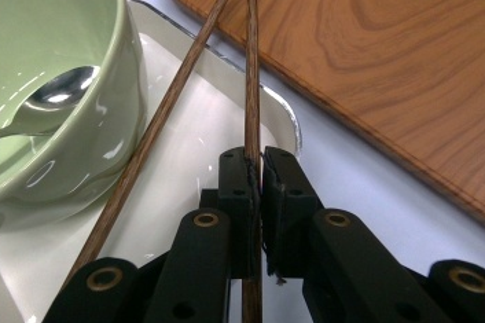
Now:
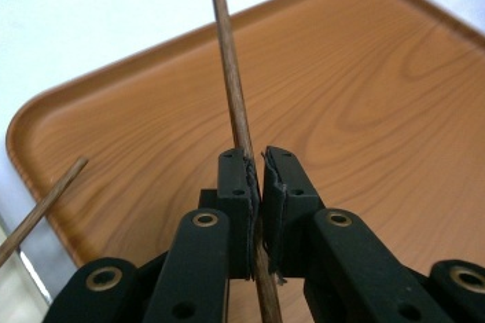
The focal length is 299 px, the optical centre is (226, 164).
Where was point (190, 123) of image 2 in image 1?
out of view
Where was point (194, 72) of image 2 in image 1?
out of view
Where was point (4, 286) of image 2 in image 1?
[198, 89]
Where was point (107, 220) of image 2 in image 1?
[265, 30]
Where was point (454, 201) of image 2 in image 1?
out of view
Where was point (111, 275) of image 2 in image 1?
on the gripper
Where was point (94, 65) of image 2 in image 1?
out of view
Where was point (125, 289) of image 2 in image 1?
on the gripper
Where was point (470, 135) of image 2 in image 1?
out of view
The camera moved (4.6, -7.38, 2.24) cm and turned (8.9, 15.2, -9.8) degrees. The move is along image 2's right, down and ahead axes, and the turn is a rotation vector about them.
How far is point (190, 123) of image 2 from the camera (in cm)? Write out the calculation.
In image 1: out of view, so can't triangulate
Depth ~ 18.8 cm
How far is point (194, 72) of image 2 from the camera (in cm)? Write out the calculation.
In image 1: out of view, so can't triangulate
Depth ~ 21.0 cm
